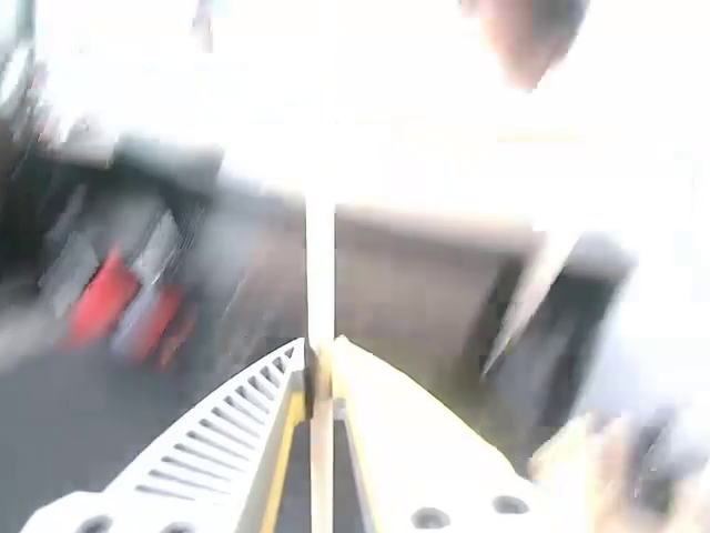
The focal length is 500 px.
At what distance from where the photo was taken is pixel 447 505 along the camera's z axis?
74 mm

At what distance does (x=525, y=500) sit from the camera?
75mm

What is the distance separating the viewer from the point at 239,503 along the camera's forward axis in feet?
0.245

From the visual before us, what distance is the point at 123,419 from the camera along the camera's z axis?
18.50 inches

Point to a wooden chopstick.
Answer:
(320, 255)

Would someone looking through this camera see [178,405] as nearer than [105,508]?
No

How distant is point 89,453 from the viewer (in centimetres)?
42.7

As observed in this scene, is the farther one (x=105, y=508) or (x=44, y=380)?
(x=44, y=380)

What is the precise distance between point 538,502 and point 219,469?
49mm

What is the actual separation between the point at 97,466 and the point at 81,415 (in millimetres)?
70

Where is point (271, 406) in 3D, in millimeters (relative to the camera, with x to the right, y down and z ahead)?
(-14, 28, 98)

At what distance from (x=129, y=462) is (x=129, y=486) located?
0.400 m

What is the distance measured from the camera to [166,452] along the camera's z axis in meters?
0.084

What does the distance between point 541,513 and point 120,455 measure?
437 millimetres

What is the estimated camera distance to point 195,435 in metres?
0.088

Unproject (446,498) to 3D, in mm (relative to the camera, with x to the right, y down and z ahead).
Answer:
(15, 35, 75)

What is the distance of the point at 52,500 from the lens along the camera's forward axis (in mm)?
379
